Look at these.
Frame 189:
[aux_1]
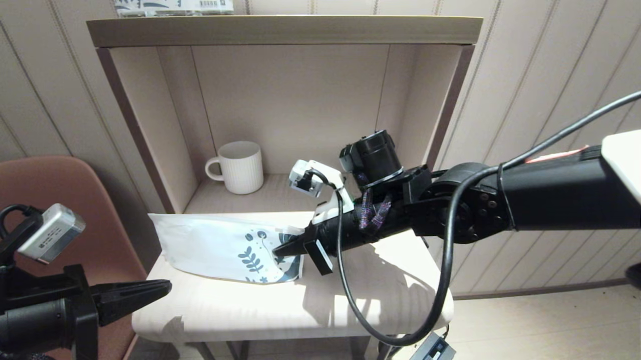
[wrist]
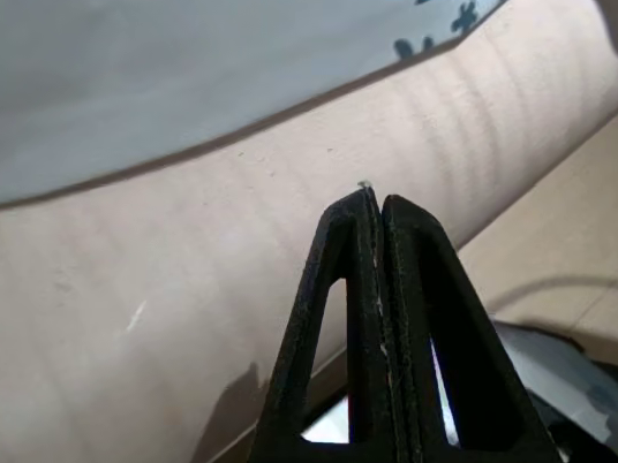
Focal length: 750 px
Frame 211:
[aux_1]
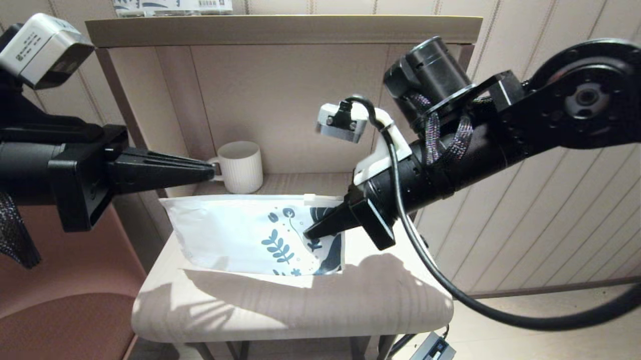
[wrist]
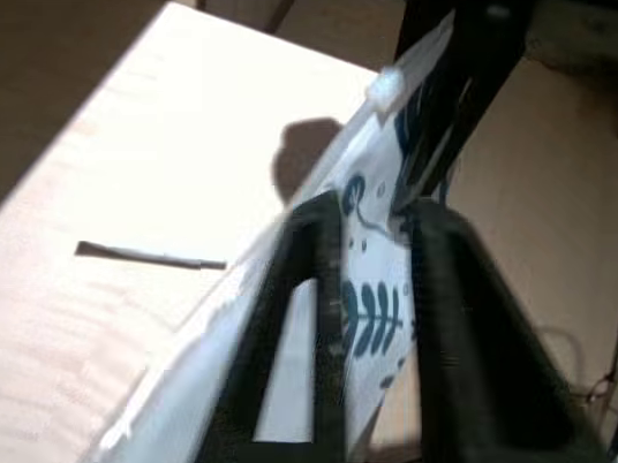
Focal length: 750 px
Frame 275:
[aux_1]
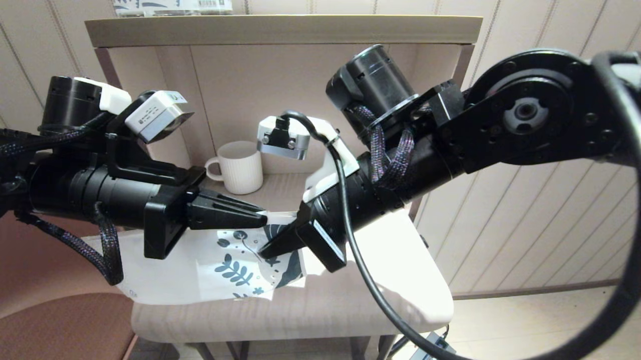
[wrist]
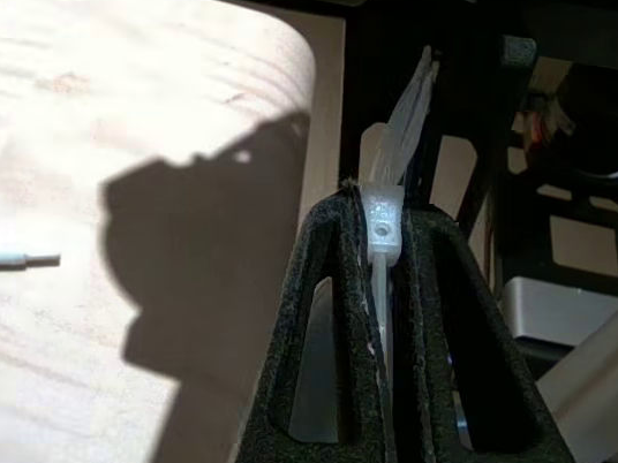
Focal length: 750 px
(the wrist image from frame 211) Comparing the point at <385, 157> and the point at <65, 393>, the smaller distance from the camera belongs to the point at <385, 157>.
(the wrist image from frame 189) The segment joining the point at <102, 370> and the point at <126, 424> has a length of 0.014 m.
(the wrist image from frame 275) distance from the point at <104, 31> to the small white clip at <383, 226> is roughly 0.295 m
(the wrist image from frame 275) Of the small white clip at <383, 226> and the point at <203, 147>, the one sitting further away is the point at <203, 147>.
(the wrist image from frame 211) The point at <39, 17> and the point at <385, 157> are 0.327 m apart.
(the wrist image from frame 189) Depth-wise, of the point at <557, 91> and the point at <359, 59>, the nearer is the point at <359, 59>.
